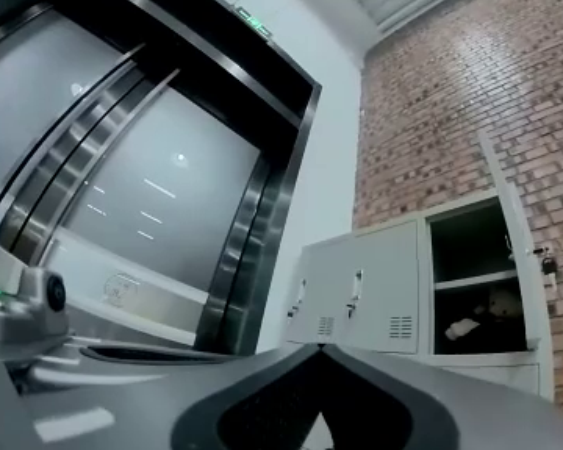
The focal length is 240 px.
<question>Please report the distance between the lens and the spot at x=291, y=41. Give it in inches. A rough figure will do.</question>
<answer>72in.</answer>
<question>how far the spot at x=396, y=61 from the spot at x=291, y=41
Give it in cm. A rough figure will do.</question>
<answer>122cm.</answer>
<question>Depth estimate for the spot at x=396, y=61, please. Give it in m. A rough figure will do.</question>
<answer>2.12m.</answer>
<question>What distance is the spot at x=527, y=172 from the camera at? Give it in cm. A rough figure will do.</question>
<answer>71cm.</answer>
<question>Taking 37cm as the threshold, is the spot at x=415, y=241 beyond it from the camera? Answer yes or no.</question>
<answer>Yes.</answer>
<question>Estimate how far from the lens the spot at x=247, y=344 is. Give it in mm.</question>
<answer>874mm.</answer>
